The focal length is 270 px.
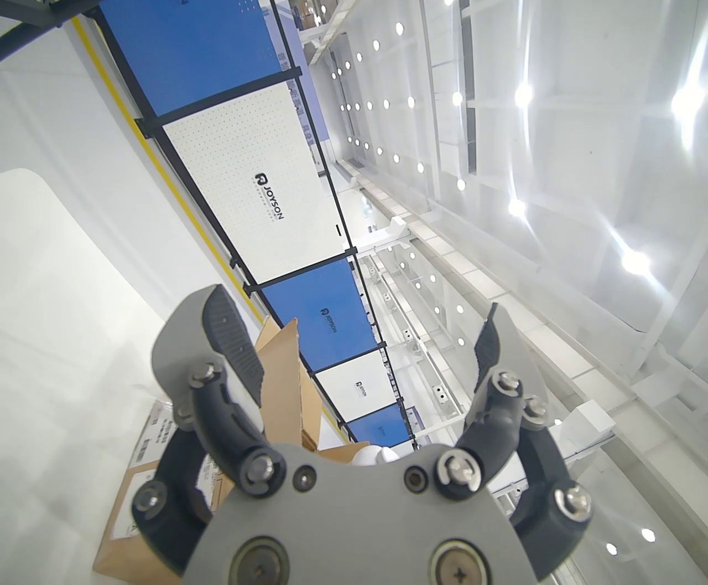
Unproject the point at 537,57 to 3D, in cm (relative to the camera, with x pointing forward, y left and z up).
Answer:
(369.3, -267.8, 357.5)

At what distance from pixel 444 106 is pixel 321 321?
582.1cm

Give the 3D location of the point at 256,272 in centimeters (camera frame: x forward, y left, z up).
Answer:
(264.7, 104.7, 19.9)

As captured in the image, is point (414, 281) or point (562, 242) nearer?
point (562, 242)

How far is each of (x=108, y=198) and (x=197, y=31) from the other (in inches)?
48.85

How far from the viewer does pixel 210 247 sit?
87.50 inches

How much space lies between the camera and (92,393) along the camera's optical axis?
320 millimetres

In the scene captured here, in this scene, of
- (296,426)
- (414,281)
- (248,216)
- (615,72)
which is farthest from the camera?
(414,281)

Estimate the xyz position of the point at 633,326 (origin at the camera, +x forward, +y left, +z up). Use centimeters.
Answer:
(412.9, -456.8, -57.4)

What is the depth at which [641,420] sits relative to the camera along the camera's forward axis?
13.753ft

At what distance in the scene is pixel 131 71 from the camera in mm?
1568

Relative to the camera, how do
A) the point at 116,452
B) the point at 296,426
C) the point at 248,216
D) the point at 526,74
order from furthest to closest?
the point at 526,74 → the point at 248,216 → the point at 116,452 → the point at 296,426

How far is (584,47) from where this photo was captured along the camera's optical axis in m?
3.060

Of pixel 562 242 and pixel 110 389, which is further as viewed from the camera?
pixel 562 242

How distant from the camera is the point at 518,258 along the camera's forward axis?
5743 millimetres

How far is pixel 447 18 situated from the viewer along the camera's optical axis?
4.751m

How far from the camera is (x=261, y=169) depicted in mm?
2139

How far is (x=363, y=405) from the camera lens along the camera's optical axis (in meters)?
4.172

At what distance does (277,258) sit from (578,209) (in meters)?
4.766

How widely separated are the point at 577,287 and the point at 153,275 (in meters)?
6.166

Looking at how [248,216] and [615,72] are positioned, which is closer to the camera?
[248,216]

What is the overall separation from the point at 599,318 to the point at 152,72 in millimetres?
6757

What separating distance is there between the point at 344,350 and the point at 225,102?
2.816m
